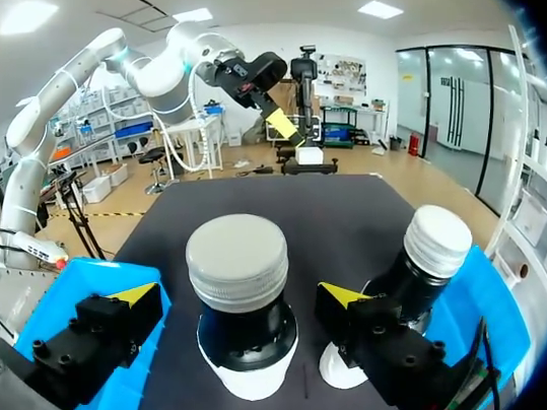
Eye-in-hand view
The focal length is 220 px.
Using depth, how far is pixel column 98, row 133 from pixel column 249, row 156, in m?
It comes to 3.577 m.
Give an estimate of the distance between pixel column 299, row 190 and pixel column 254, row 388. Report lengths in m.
About 0.483 m apart.
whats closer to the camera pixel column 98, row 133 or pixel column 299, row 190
Closer: pixel column 299, row 190
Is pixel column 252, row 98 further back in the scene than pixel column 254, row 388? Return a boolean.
true
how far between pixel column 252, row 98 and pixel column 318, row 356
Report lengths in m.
About 0.353 m, straight-line.
